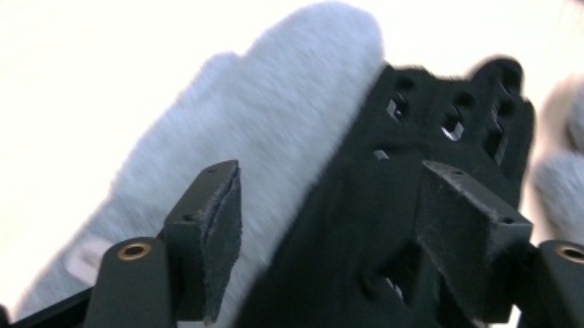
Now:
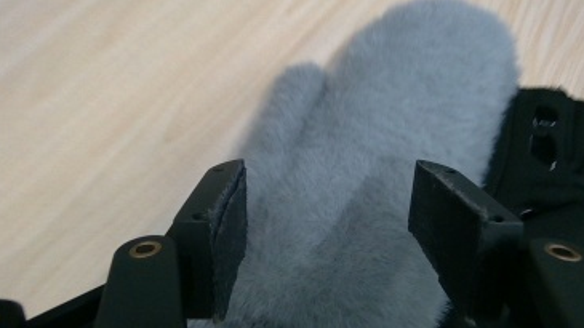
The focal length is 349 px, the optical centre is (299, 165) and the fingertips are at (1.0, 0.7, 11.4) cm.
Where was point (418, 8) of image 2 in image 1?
[312, 9]
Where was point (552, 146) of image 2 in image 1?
[406, 106]
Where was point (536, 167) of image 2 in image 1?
[389, 120]
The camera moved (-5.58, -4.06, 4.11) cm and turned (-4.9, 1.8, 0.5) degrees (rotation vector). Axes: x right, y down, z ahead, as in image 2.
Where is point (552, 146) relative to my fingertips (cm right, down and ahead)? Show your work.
Same point in image 1: (406, 106)
Lens distortion: small
Without the rotation = (406, 106) rotated by (4.9, -1.8, -0.5) degrees = (395, 75)
Disparity in x = 395 − 552 = -157 px
Pixels from centre = 395 − 299 = 96 px
Depth = (focal length × move right − pixels from centre × move ahead) / disparity = (349 × (-5.58) − 96 × 4.11) / (-157) = (-1947.42 − 394.56) / (-157) = -2341.98 / (-157) = 14.9 cm
Right of the camera ≈ 11.0 cm
Down from the camera ≈ -0.8 cm
From the fingertips = (right, down, depth) − fingertips = (11.0, -0.8, 14.9) − (1.0, 0.7, 11.4) = (10.0, -1.5, 3.5) cm
Between the fingers? no
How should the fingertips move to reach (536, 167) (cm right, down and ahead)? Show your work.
Same point in image 1: (389, 120)
Lens distortion: small
Without the rotation = (389, 120) rotated by (4.9, -1.8, -0.5) degrees = (378, 89)
Disparity in x = 378 − 536 = -158 px
Pixels from centre = 378 − 299 = 79 px
Depth = (focal length × move right − pixels from centre × move ahead) / disparity = (349 × (-5.58) − 79 × 4.11) / (-158) = (-1947.42 − 324.69) / (-158) = -2272.11 / (-158) = 14.4 cm
Right of the camera = (x − centre x) × depth / focal length = (536 − 299) × 14.4 / 349 = 9.8 cm
Down from the camera = (y − centre y) × depth / focal length = (167 − 165) × 14.4 / 349 = 0.1 cm
From the fingertips = (right, down, depth) − fingertips = (9.8, 0.1, 14.4) − (1.0, 0.7, 11.4) = (8.8, -0.6, 3.0) cm
Between the fingers? no
